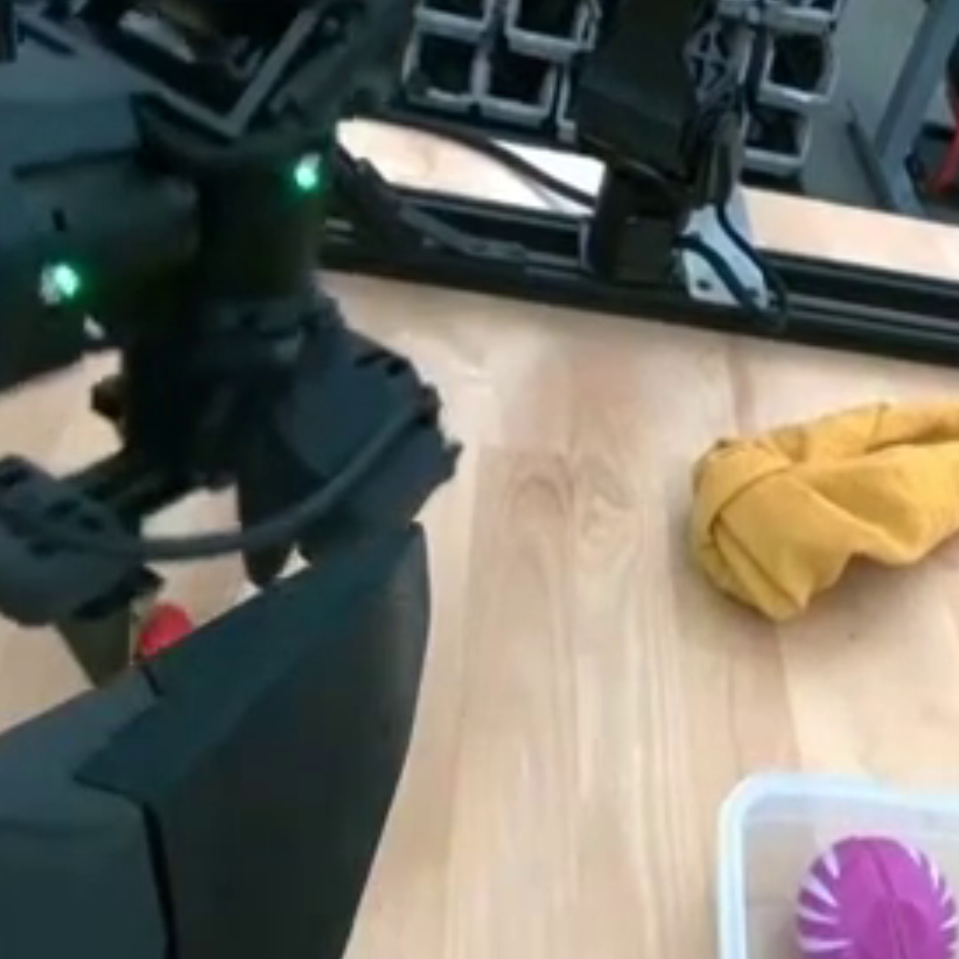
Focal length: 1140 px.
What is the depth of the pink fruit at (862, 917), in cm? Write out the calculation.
Real size ≈ 5.2 cm
Edge pixels: (799, 917), (957, 917)
Apparent size = 957 - 799 = 158 px
Depth = focal length · real size / apparent size = 1140 · 5.2 / 158 = 37.5 cm
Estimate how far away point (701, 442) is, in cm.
60.5
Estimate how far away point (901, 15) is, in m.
3.558
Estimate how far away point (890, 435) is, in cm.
58.6
